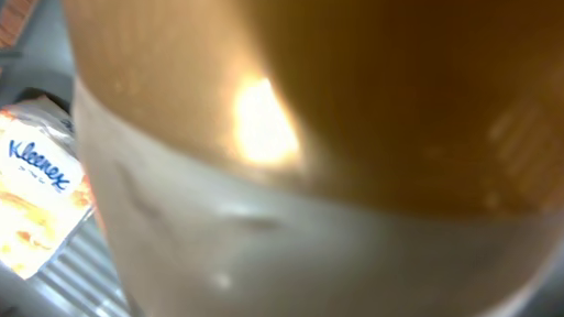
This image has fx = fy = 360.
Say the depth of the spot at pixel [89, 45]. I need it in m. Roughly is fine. Roughly 0.14 metres from the viewpoint.
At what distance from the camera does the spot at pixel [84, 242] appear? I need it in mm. I'd say 191 millimetres.
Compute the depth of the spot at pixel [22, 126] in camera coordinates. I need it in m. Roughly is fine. The camera is 0.14 metres from the spot at pixel [22, 126].
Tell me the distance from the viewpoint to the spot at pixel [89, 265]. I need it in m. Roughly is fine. The spot at pixel [89, 265] sits about 0.20 metres away.
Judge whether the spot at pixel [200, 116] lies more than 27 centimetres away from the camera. Nope
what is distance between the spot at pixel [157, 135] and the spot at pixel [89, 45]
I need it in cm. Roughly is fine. Approximately 5 centimetres.
